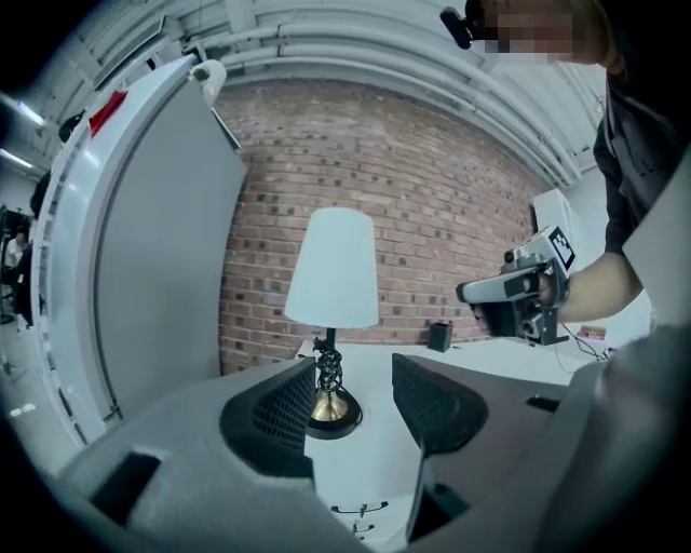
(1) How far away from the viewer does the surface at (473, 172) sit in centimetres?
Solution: 87.9 centimetres
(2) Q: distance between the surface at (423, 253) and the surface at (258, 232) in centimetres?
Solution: 80.8 centimetres
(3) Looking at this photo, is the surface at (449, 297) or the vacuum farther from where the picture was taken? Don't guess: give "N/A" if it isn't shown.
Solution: N/A
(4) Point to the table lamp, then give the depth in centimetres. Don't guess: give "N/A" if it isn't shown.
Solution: (334, 271), 22.4 centimetres
